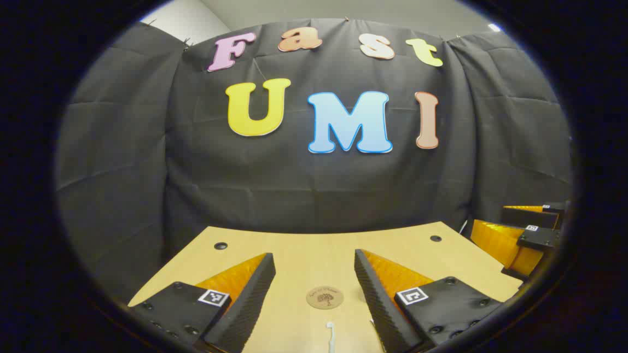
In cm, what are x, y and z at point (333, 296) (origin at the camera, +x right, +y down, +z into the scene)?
(5.4, 38.4, 37.9)

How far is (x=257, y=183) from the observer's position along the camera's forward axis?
87.8 cm

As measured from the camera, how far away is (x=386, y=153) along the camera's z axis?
83.2 centimetres

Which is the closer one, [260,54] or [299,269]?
[299,269]

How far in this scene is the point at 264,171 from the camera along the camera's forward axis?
2.861ft

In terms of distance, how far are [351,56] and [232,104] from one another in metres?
0.737

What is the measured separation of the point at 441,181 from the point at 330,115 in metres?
0.730

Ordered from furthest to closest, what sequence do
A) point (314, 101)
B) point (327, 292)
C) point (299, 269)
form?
point (314, 101), point (299, 269), point (327, 292)

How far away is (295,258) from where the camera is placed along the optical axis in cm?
57.0

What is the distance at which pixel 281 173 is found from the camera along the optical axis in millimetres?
871

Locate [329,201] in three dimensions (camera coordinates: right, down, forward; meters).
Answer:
(0.076, 0.144, 0.878)

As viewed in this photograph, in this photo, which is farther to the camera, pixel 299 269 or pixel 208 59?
pixel 208 59

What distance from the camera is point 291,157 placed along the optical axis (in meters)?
0.862

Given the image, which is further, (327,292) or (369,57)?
(369,57)

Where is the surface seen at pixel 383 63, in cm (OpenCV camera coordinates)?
(39.5, -72.7, 73.9)

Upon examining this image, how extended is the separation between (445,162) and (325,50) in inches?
38.77

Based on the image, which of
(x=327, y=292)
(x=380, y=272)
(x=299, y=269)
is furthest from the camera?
(x=299, y=269)

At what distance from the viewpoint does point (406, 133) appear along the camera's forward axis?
31.10 inches

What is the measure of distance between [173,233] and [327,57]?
1.636 meters

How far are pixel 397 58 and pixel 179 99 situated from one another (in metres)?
1.439

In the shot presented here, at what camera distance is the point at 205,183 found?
883 mm

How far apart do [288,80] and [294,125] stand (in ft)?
0.975

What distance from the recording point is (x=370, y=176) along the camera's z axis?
0.854 metres
